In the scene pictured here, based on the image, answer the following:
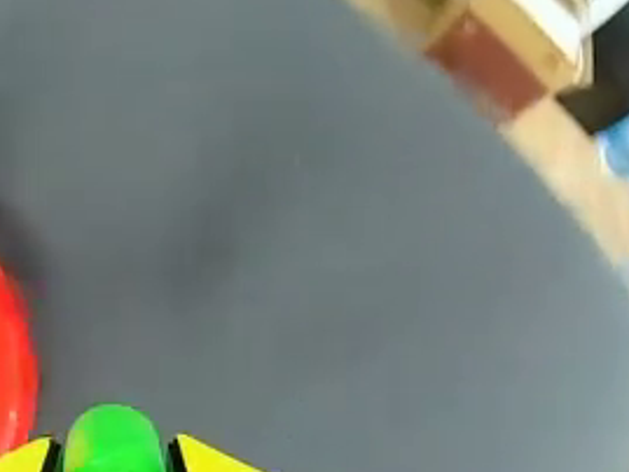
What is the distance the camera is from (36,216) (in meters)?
0.197

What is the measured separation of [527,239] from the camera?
1.023 feet

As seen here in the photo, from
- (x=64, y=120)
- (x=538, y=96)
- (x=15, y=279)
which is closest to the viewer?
(x=15, y=279)

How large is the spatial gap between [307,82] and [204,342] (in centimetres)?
15.0

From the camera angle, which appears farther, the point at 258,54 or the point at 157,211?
the point at 258,54

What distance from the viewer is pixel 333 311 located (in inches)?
9.60

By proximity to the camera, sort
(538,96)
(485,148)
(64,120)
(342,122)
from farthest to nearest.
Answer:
(538,96) > (485,148) > (342,122) > (64,120)

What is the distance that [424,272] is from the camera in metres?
0.271

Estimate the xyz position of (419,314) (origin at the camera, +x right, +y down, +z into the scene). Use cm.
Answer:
(5.9, 4.0, 26.4)

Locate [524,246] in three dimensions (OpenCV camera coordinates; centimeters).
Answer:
(14.3, 0.5, 31.0)

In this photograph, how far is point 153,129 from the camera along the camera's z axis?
0.228 meters

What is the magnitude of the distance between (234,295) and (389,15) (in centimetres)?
132.5

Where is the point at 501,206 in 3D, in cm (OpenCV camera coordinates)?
(12.4, -2.0, 30.7)

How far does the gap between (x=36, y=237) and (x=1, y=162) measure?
4.2 cm

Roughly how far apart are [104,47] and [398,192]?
0.576 feet

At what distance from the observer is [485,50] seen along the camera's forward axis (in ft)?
3.647

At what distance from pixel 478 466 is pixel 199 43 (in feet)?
0.940

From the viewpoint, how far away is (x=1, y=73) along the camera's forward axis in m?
0.204

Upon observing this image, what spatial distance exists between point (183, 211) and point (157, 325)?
0.055 meters

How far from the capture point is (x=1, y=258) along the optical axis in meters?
0.186

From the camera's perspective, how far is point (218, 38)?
255mm

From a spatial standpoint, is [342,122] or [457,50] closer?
[342,122]
